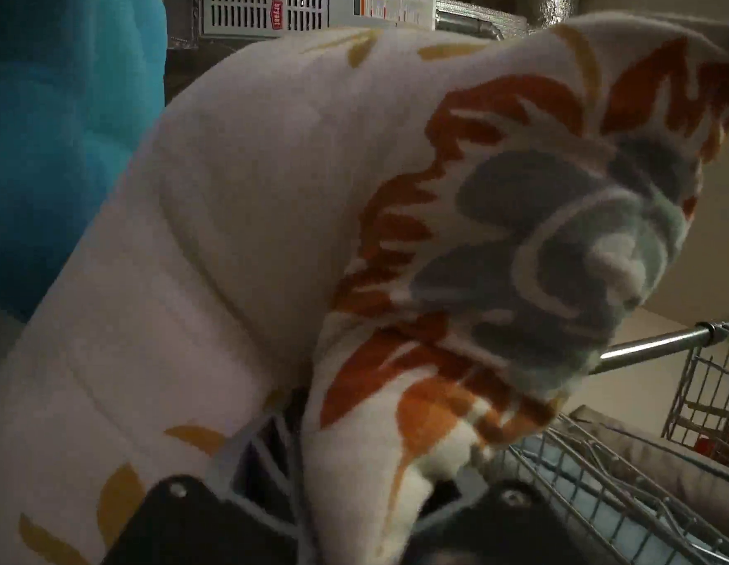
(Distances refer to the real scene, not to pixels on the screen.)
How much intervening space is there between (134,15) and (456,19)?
6.110 ft

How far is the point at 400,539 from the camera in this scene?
0.065 metres

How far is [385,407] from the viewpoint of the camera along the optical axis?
0.254 ft

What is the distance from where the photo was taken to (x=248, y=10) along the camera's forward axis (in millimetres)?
1441

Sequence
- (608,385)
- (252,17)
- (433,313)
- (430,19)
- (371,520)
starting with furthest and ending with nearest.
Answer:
(430,19) > (252,17) > (608,385) > (433,313) > (371,520)

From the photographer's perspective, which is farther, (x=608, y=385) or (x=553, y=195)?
(x=608, y=385)

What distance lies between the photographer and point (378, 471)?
0.233ft

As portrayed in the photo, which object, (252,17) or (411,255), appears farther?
(252,17)

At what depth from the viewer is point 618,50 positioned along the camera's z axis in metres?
0.071

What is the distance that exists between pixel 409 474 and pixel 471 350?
0.029 meters

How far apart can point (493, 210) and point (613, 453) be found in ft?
1.110

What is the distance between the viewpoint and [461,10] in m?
1.882

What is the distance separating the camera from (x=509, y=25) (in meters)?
2.009

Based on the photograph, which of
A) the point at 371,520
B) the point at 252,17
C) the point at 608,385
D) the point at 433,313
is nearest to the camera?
the point at 371,520

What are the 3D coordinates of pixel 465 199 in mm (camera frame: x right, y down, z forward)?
(21, -17, 84)

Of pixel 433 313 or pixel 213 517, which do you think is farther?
pixel 433 313

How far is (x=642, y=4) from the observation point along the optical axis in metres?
1.858

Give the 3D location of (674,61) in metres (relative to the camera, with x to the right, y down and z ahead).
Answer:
(0.060, -0.043, 0.068)

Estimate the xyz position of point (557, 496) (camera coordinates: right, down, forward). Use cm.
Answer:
(14.5, 15.8, 27.8)

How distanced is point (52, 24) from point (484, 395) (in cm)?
30.0

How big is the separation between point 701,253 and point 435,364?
231.0cm

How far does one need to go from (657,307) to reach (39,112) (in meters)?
2.493

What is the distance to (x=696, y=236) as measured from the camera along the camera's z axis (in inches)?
69.74
